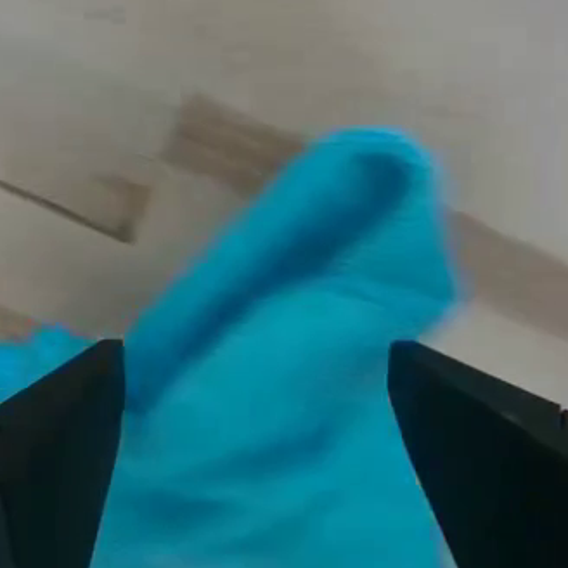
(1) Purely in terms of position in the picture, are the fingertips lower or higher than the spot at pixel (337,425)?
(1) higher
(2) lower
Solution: (1) higher
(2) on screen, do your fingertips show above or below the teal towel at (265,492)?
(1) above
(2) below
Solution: (1) above
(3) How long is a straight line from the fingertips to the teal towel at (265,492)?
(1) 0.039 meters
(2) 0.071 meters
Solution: (2) 0.071 meters
